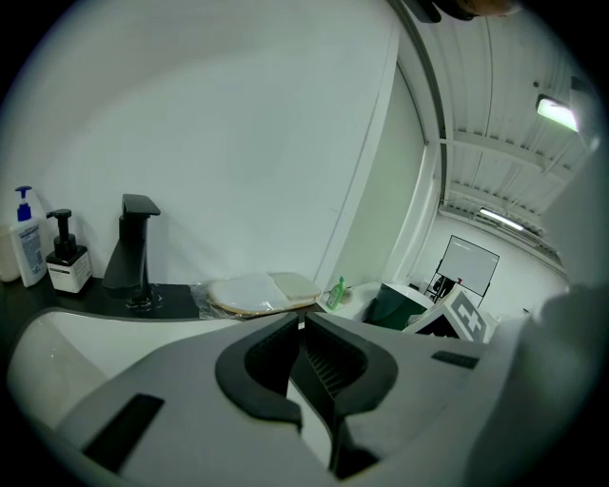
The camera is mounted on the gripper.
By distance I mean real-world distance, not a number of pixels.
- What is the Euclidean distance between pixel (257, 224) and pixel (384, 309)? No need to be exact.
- 4 feet
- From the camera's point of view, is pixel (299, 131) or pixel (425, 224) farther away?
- Pixel (425, 224)
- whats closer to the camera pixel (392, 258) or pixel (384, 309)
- Pixel (384, 309)
